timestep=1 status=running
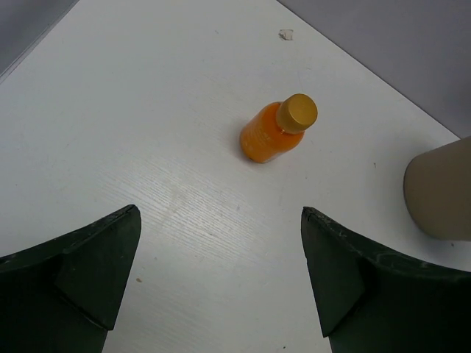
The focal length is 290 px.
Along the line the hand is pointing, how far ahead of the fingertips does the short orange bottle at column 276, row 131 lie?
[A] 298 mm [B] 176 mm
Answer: B
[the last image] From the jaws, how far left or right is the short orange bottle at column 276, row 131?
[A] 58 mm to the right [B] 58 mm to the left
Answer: A
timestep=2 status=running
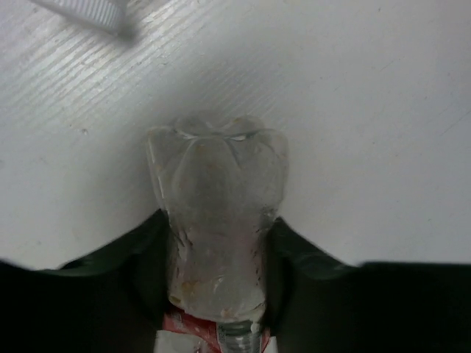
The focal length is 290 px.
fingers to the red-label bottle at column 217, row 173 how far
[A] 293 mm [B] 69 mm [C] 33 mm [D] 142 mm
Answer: C
